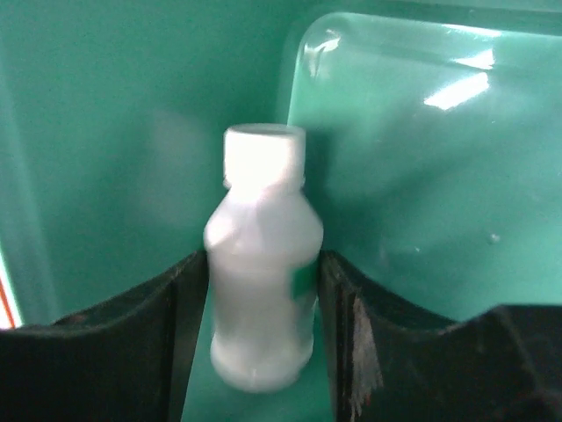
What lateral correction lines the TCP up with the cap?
3 mm to the right
